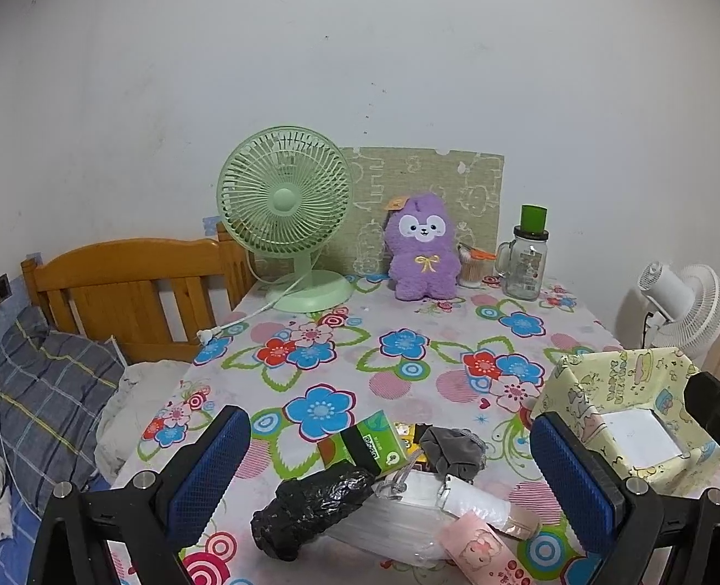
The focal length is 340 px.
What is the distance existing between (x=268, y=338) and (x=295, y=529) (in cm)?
35.0

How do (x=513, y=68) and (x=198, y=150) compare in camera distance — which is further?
(x=198, y=150)

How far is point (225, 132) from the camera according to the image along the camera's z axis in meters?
0.654

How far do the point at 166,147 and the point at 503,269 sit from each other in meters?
0.843

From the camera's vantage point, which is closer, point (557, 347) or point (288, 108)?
point (557, 347)

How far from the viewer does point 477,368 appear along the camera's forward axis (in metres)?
0.435

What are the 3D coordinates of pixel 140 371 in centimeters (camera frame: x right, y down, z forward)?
(-47.8, 16.1, 60.2)

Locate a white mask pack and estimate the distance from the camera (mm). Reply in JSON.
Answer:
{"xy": [406, 516], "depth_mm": 224}

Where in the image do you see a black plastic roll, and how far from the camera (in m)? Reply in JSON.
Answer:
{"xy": [311, 502], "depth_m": 0.216}

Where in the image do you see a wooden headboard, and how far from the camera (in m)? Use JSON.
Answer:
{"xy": [127, 286], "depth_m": 0.767}

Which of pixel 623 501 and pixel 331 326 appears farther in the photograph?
pixel 331 326

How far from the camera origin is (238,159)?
46.6cm

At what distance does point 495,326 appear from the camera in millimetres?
535

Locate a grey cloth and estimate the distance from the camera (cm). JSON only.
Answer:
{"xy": [451, 449], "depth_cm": 25.8}

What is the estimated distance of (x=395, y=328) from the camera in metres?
0.544

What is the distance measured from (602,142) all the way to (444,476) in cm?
81.7

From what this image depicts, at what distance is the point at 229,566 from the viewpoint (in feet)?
0.636

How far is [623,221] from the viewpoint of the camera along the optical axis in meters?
0.676

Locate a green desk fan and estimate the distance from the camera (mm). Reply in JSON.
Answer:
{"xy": [289, 214], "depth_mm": 497}

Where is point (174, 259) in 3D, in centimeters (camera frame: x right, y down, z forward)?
(-45.5, -8.4, 73.5)

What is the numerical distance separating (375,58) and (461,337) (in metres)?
0.581

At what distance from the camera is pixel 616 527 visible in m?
0.045

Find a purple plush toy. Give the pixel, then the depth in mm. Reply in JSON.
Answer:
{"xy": [423, 247], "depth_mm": 624}
